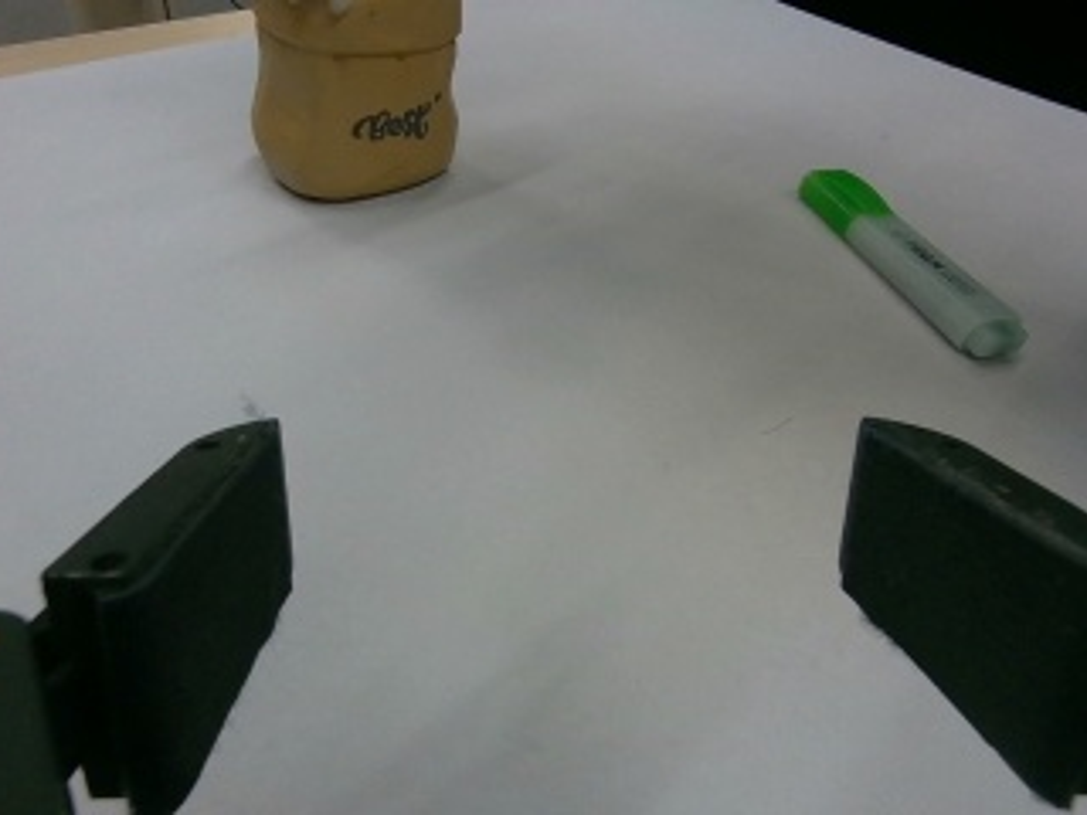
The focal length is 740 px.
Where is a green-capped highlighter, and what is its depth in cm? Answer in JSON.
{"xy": [956, 303], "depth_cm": 27.1}
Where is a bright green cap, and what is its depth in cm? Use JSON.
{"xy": [837, 195], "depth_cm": 32.4}
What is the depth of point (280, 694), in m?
0.16
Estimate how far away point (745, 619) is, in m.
0.18
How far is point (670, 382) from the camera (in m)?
0.25
